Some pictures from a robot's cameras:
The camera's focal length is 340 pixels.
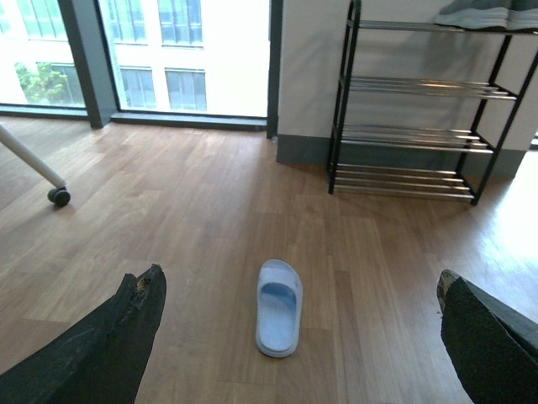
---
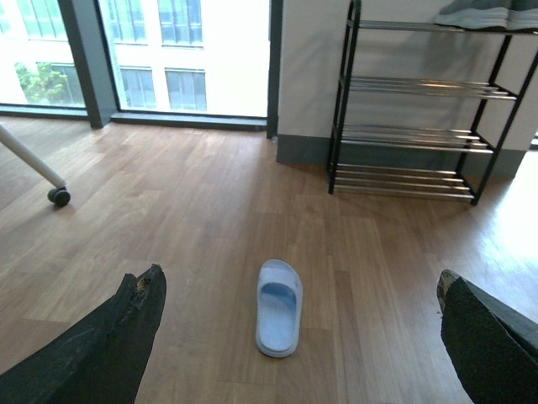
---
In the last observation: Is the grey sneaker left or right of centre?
Right.
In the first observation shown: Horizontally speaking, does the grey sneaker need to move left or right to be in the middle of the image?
Left.
